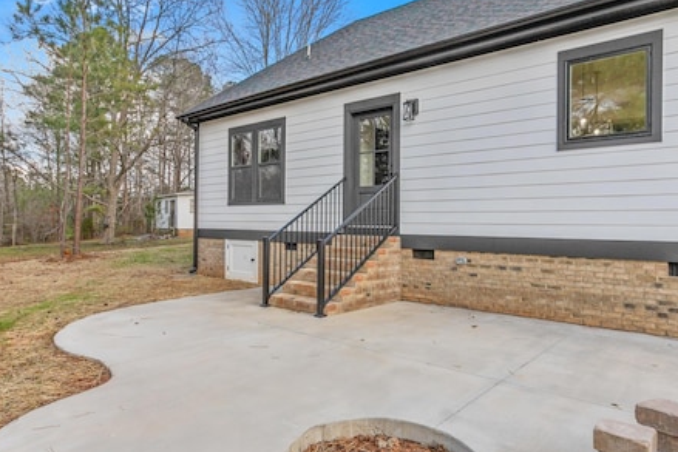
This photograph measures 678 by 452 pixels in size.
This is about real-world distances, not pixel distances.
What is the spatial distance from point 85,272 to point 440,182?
26.8 feet

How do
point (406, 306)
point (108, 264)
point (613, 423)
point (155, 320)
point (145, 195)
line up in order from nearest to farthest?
point (613, 423) < point (155, 320) < point (406, 306) < point (108, 264) < point (145, 195)

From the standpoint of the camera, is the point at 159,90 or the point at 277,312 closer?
the point at 277,312

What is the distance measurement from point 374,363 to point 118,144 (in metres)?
16.5

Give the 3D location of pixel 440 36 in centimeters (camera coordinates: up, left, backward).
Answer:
(265, -141, -675)

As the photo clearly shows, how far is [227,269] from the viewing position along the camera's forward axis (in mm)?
9287

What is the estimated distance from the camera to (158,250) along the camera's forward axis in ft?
48.9

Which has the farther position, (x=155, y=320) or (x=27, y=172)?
(x=27, y=172)

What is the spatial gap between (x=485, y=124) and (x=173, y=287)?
5.72 m

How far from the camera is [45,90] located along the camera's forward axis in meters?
14.8

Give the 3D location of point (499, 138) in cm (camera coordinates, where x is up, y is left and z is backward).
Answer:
(111, -206, -615)

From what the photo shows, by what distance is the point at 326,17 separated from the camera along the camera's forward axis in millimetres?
17451

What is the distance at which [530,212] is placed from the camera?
5897 mm

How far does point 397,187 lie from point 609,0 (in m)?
3.25

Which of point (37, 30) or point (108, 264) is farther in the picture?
point (37, 30)

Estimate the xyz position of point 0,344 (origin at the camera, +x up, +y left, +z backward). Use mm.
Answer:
(-1203, 3422, -4265)

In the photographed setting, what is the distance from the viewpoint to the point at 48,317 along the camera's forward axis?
551 cm

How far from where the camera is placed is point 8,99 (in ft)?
52.7

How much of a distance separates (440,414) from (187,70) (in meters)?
19.1

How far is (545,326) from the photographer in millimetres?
5377

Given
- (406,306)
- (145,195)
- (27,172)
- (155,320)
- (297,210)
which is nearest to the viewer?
(155,320)

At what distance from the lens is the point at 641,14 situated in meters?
5.27

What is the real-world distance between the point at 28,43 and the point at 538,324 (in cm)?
1631
